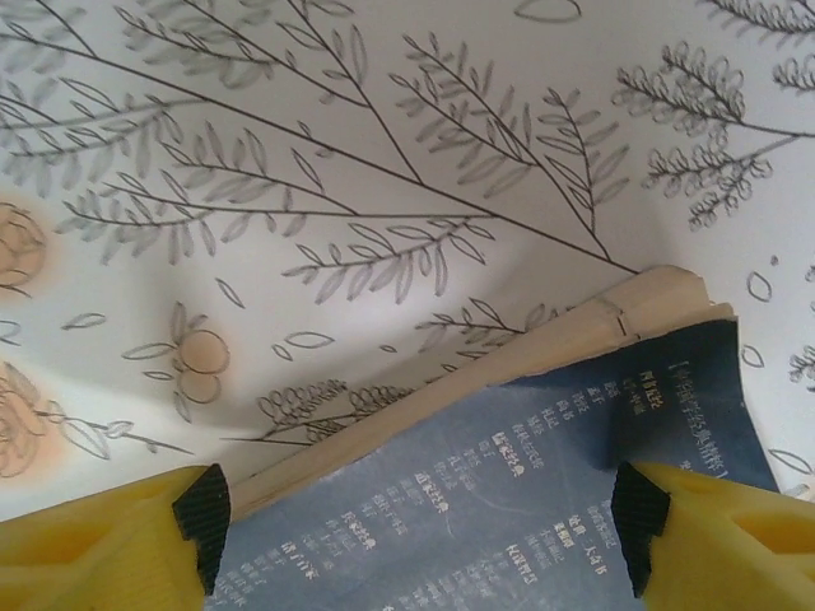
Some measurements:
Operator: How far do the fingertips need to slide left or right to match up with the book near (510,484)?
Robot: Right 1.8 cm
